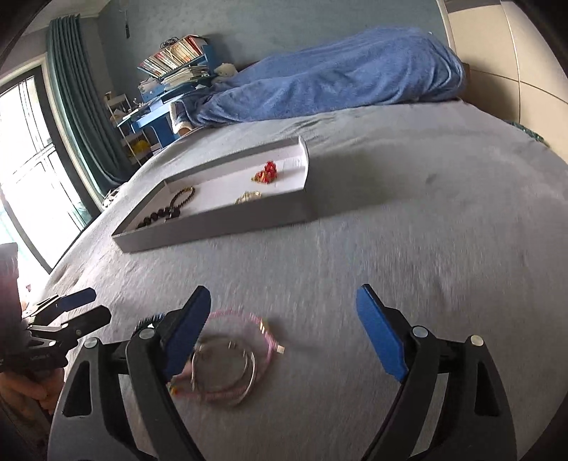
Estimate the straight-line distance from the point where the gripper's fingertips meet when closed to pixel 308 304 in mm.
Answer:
29

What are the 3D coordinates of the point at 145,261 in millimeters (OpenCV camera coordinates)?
(-178, 38, 245)

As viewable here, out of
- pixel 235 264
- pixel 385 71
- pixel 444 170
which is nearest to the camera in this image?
pixel 235 264

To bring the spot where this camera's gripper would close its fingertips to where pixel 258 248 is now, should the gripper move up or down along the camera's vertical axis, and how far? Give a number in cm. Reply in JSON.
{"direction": "up", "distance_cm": 2.2}

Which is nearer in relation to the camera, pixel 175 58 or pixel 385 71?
pixel 385 71

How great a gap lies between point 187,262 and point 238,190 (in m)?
0.14

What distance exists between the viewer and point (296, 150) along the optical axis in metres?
0.35

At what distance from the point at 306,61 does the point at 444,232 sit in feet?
3.50

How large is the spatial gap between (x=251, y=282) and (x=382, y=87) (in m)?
0.83

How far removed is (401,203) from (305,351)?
0.17 meters

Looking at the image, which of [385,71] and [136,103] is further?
[136,103]

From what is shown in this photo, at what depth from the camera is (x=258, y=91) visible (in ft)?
2.77

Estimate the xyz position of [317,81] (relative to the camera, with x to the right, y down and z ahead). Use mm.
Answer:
(145, -614, 722)

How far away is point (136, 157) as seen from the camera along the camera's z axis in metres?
1.78

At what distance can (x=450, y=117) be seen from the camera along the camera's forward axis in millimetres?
407

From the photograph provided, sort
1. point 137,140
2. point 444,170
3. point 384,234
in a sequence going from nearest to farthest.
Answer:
point 384,234 → point 444,170 → point 137,140

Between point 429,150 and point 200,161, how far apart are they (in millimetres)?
532

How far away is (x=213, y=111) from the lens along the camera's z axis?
2.944 feet

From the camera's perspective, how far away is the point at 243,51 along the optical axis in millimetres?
1248

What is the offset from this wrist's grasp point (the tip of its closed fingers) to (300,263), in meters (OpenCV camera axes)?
(0.015, -0.011, 0.050)

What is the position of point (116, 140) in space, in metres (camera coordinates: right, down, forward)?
(-1.619, -0.905, 1.552)

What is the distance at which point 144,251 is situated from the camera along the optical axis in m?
0.27

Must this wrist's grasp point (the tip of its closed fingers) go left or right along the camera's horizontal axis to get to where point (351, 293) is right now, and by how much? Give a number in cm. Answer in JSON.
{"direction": "right", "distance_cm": 4.8}

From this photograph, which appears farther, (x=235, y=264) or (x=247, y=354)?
(x=235, y=264)

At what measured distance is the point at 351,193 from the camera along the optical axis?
0.24m

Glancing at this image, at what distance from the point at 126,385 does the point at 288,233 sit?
21.2 centimetres

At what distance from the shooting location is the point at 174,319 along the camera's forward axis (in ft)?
0.26
